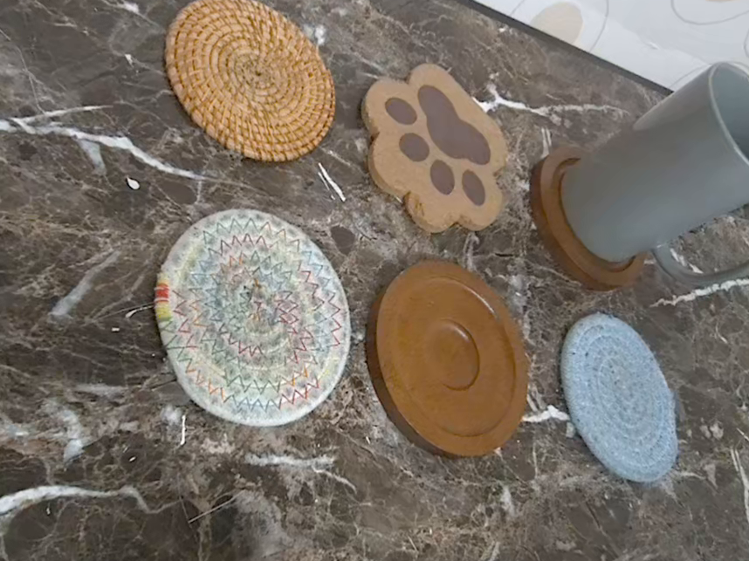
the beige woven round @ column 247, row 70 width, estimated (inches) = 4.1
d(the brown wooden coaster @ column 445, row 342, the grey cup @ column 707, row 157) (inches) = 7.3
